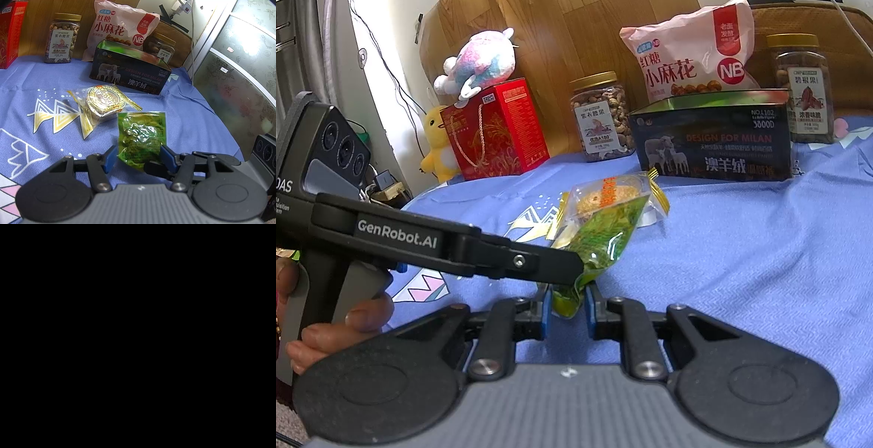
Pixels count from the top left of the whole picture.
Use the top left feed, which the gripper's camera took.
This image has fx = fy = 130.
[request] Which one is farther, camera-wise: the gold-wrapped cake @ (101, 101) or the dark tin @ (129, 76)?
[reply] dark tin
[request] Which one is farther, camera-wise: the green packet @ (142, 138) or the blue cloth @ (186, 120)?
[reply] blue cloth
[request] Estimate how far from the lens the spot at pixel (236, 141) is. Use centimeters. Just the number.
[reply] 48.3
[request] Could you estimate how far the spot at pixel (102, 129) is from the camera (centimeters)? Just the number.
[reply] 19.9
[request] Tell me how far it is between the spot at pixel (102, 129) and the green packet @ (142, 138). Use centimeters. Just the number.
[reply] 7.4
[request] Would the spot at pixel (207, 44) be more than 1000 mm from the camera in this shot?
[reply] No
